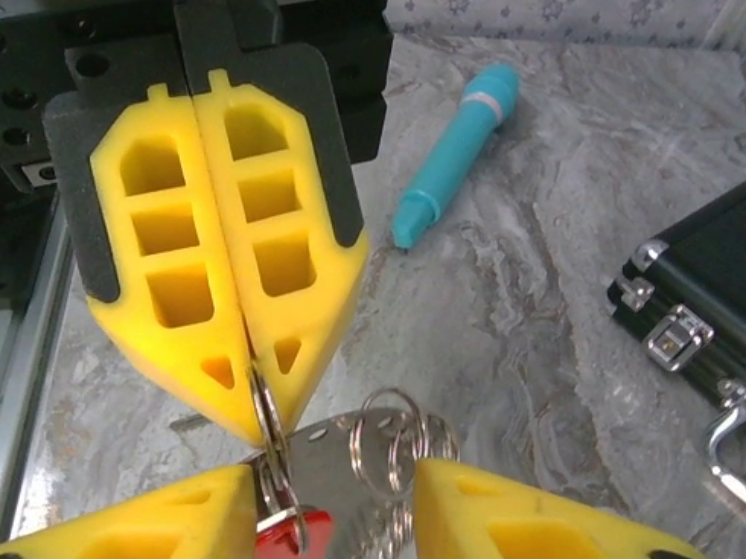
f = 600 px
- Is the separation between the black case at <714, 296> and the tool tip below 20 cm?
A: No B: Yes
- A: No
